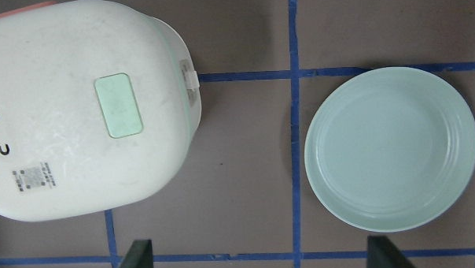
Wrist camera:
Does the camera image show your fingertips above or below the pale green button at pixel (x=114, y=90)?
below

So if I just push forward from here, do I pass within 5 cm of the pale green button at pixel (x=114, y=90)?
no

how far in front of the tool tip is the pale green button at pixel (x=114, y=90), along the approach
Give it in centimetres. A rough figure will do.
roughly 11 cm

